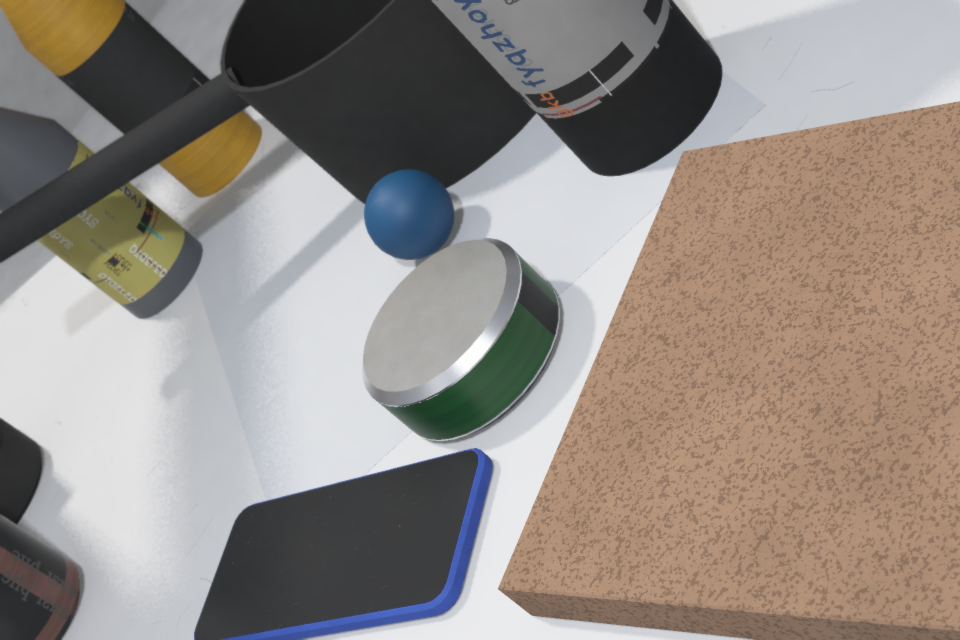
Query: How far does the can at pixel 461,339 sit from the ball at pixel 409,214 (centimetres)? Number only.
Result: 11.4
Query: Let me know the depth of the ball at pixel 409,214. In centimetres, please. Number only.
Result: 71.3
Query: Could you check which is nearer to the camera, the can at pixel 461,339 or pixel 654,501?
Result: pixel 654,501
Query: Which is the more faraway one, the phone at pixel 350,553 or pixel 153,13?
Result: pixel 153,13
